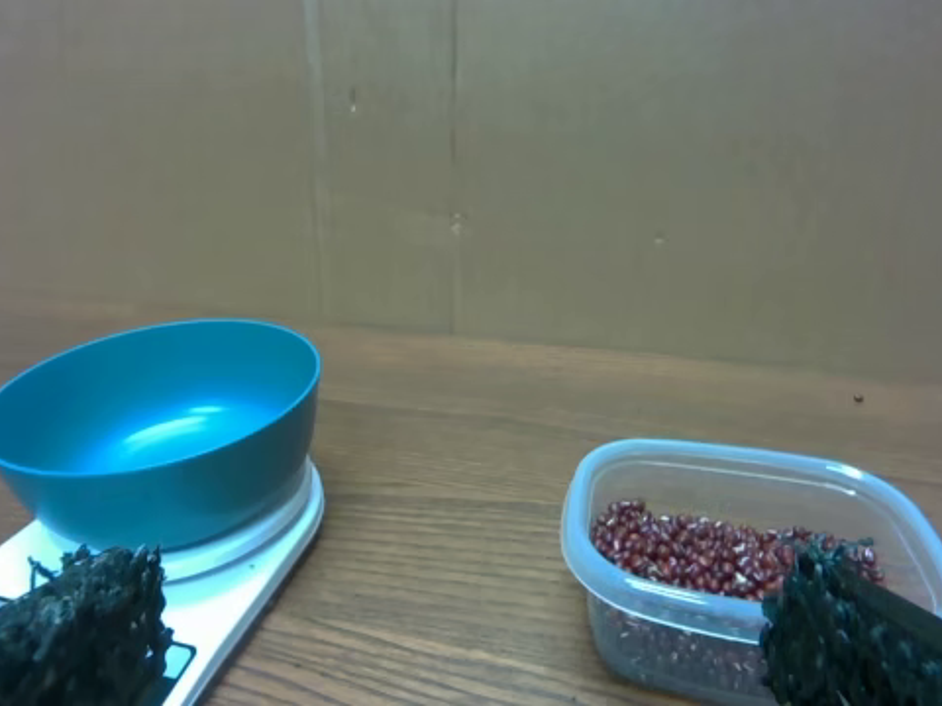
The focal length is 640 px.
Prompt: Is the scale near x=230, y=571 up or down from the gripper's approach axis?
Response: down

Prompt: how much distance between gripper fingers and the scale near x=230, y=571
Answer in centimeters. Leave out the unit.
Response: 26.9

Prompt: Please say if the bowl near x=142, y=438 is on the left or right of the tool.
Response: left

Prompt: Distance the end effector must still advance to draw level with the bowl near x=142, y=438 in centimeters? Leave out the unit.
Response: 26.2

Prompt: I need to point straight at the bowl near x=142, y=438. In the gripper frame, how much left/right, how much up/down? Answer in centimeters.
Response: 20.9 to the left; 14.2 down

